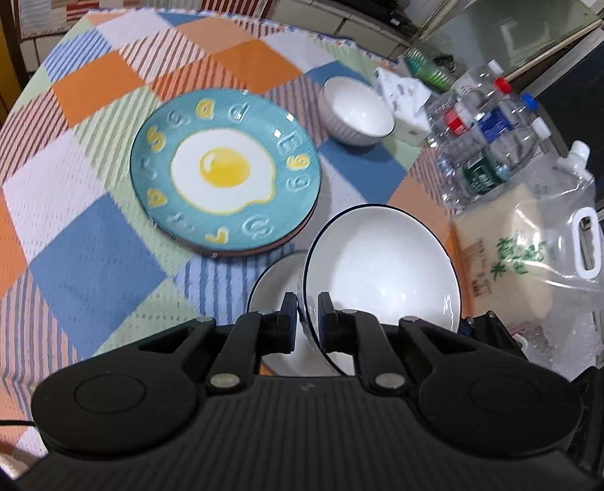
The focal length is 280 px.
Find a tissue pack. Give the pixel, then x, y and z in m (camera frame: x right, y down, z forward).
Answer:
[404,102], at (0.166, -0.218, 0.415)

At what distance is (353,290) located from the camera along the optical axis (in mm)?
185

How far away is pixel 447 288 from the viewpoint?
17.6 cm

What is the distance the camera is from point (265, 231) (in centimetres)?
25.8

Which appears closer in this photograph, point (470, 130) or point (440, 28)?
point (470, 130)

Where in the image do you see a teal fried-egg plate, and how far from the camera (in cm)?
(227, 170), 27.8 cm

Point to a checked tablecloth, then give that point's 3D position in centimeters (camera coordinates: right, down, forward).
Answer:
[94,245], at (-20.5, 1.3, 21.8)

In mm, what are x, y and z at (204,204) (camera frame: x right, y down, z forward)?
(-97, -27, 256)

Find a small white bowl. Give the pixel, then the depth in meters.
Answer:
(359, 109), 0.398 meters

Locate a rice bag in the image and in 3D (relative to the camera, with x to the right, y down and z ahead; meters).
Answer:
(502, 260), at (0.255, 0.037, 0.298)

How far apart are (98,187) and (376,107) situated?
1.274ft

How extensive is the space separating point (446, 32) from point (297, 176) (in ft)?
6.017

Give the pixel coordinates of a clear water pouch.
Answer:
(566, 226)

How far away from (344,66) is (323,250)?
0.466 meters

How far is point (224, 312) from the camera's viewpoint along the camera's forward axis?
0.818 feet

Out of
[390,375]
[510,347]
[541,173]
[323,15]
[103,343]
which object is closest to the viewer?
[390,375]

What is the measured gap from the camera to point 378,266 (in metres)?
0.193

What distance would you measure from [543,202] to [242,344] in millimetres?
396

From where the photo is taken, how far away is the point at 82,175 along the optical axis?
0.232 metres

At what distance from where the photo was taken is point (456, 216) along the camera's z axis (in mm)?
420

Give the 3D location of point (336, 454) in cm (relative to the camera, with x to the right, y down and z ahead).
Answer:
(0.6, 4.0, 3.9)

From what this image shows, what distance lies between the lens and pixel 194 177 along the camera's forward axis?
0.261 metres

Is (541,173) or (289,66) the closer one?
(541,173)
